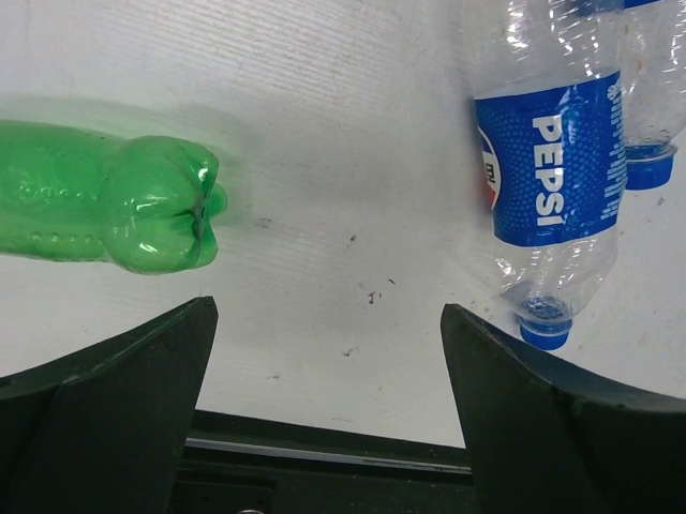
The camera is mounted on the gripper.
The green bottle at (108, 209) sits 6.4 inches from the camera.
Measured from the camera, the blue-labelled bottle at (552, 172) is 7.7 inches away.
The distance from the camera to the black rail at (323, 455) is 12.4 inches.
